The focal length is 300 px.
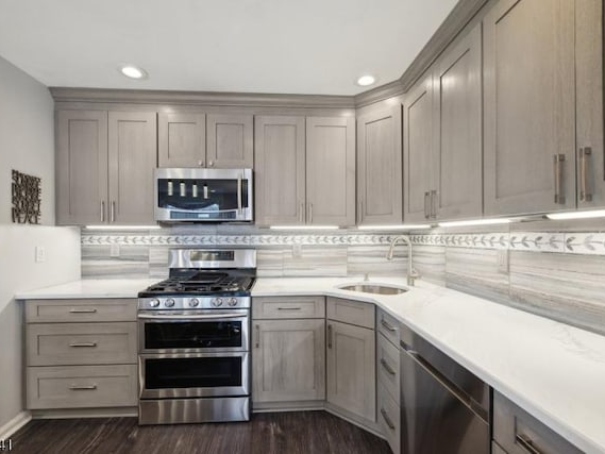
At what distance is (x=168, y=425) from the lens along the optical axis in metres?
1.99

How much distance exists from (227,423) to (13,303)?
5.25 ft

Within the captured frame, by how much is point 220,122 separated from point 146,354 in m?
1.75

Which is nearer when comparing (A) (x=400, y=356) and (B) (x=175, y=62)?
(A) (x=400, y=356)

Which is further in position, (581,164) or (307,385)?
(307,385)

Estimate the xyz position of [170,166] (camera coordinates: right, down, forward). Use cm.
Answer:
(-102, -47, 233)

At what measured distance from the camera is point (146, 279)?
2613mm

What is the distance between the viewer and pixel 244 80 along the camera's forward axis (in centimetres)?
215

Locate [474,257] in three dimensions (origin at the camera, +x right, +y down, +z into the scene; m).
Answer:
(1.07, 0.19, 1.91)

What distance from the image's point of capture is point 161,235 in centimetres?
261

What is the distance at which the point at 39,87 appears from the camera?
84.1 inches

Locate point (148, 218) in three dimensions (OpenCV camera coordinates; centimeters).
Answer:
(-119, -7, 231)

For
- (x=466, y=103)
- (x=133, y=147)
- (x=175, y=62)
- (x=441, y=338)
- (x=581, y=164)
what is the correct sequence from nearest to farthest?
(x=581, y=164) → (x=441, y=338) → (x=466, y=103) → (x=175, y=62) → (x=133, y=147)

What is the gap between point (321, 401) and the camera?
2.18m

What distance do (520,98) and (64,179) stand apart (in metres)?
2.85

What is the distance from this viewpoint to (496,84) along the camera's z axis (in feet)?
4.12

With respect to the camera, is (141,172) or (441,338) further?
(141,172)

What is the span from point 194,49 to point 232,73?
327 mm

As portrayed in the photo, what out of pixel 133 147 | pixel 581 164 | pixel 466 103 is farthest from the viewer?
pixel 133 147

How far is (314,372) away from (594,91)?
2.01 m

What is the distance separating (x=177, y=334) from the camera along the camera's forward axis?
200cm

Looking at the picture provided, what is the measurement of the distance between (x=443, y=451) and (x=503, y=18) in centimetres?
169

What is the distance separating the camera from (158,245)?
2.61 m
